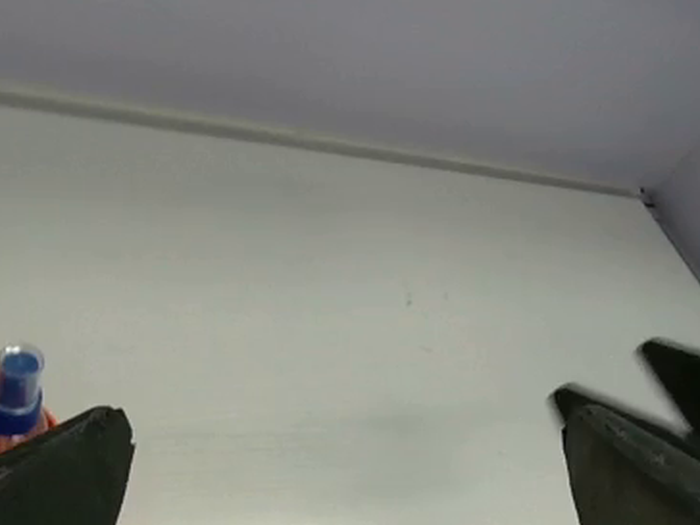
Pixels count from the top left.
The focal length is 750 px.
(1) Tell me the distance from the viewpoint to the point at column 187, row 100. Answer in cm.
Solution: Roughly 73.3 cm.
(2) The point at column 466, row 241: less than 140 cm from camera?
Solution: Yep.
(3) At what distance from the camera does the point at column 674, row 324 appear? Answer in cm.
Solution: Roughly 82.8 cm.
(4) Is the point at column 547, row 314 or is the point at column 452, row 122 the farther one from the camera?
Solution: The point at column 452, row 122.
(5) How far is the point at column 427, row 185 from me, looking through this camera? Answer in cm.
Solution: Roughly 80.5 cm.
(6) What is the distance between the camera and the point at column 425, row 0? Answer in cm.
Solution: Roughly 72.9 cm.
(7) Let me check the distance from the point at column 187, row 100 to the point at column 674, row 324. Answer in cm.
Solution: Roughly 57.0 cm.
